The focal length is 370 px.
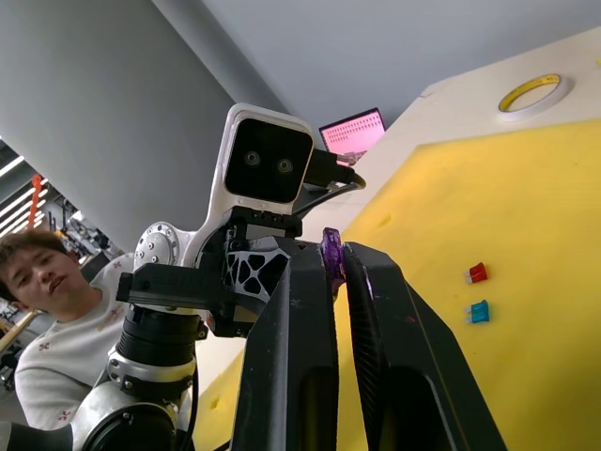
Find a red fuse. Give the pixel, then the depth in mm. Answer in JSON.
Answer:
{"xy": [477, 273], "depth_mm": 296}

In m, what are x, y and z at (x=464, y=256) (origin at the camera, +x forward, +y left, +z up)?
(0.324, -0.145, -0.032)

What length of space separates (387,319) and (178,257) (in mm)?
205

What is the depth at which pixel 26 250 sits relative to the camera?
2.763 ft

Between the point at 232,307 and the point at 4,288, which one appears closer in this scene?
the point at 232,307

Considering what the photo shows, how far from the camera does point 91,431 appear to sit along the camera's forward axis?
0.230 m

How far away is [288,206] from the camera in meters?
0.198

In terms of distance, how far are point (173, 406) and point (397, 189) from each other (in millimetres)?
380

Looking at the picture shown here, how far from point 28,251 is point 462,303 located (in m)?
0.944

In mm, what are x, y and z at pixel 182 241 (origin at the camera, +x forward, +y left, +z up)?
(249, 80, -13)

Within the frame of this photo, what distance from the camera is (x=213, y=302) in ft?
0.526

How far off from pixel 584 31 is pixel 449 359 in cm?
67.8

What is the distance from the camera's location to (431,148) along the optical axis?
1.736 feet

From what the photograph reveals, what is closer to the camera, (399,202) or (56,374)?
(399,202)

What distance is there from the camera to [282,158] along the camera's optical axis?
18.8 centimetres

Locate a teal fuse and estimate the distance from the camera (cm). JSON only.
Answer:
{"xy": [479, 311], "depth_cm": 26.8}

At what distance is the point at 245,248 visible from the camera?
6.75 inches

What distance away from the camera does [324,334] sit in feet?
0.205

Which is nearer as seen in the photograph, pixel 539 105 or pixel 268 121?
pixel 268 121

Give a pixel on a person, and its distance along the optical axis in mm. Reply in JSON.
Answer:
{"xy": [47, 283], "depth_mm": 846}
